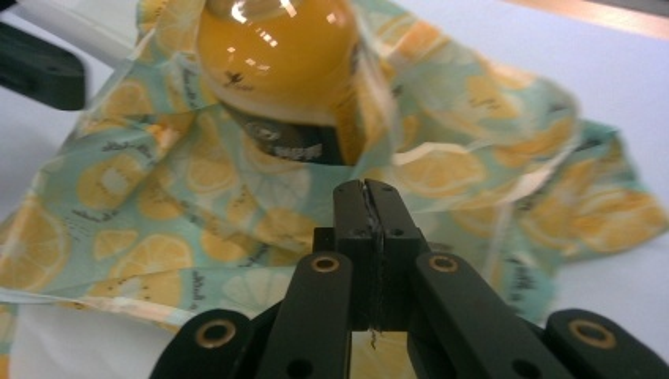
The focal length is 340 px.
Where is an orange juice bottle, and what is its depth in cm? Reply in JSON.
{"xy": [276, 45], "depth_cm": 10.7}
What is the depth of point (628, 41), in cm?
26.5
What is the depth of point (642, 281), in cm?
17.9
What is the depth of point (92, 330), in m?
0.202
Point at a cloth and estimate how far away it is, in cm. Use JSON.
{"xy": [156, 232], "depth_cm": 20.5}
